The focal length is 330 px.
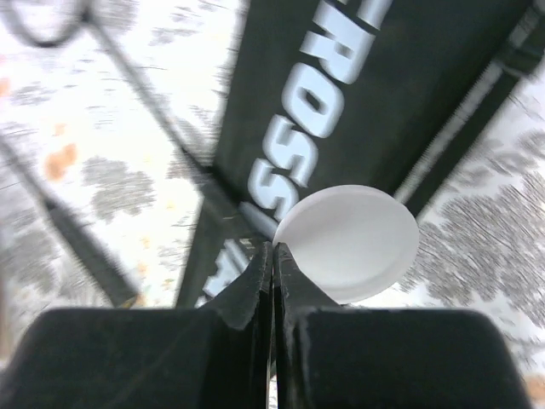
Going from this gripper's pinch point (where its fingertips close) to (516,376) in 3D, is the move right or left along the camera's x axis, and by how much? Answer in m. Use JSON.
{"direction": "right", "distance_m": 0.024}

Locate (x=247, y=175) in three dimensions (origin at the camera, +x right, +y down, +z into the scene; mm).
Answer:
(-27, -31, 319)

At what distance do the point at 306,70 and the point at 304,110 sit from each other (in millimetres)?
33

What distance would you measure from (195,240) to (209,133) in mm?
113

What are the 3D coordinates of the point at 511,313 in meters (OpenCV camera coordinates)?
(0.172, 0.077, 0.241)

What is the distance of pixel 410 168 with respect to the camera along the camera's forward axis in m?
0.254

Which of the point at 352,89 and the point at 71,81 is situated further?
the point at 71,81

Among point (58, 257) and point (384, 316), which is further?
point (58, 257)

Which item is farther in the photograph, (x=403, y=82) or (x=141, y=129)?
(x=141, y=129)

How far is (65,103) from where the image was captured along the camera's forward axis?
1.411ft

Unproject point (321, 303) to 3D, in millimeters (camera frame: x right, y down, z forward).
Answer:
(11, 23, 80)

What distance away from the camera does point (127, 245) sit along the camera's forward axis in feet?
1.346

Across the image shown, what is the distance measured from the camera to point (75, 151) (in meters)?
0.433

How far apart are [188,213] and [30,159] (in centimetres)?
29.8

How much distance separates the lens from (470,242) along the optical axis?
9.68 inches

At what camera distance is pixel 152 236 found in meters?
0.390

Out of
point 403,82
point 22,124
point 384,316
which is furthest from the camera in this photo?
point 22,124

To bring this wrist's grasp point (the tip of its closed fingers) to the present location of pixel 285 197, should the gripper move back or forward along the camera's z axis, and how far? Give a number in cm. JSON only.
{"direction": "forward", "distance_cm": 15.4}

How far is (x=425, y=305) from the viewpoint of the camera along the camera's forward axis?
0.873 feet

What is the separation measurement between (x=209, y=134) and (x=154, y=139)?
0.251 feet

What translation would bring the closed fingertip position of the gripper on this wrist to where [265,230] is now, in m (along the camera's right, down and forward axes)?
(-0.008, 0.002, 0.172)

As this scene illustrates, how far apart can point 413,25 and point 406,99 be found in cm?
5.0

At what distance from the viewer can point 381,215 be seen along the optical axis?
5.52 inches

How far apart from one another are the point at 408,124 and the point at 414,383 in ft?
0.807

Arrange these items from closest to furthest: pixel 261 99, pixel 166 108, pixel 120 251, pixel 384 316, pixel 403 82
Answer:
pixel 384 316
pixel 403 82
pixel 261 99
pixel 166 108
pixel 120 251

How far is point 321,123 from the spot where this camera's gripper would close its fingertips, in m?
0.161

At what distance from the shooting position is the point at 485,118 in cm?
23.2
